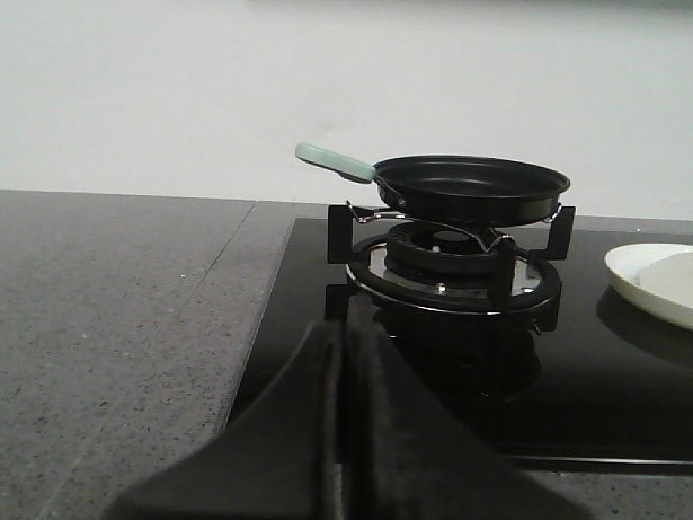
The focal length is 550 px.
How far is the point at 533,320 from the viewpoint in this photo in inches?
15.87

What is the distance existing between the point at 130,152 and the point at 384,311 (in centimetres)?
47.0

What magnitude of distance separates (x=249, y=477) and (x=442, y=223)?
0.34m

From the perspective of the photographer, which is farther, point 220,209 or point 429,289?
point 220,209

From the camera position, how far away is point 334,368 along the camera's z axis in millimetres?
107

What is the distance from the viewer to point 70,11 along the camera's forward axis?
65.4 cm

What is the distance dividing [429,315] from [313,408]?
328 mm

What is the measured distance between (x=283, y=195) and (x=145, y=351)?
419 mm

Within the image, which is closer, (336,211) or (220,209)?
(336,211)

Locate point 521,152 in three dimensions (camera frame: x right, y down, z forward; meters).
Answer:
(0.231, -0.141, 0.724)

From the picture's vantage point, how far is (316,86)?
691 millimetres

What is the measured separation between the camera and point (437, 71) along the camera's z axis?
27.04 inches

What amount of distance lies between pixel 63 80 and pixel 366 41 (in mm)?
378

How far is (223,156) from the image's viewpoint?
2.363 feet

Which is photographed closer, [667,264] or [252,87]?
[667,264]

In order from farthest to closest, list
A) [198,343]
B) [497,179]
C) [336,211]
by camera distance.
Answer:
[497,179], [336,211], [198,343]

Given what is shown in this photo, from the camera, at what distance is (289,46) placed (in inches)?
26.53

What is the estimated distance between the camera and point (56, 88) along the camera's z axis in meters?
0.69

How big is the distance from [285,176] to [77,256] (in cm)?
29.8

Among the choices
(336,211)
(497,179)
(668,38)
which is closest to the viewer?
(336,211)

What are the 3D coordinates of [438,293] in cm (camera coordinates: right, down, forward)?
(7.0, 2.5, 41.9)

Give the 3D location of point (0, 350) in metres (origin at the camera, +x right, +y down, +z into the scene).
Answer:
(-0.210, 0.054, 0.343)

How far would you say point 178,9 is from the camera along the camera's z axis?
0.66 m
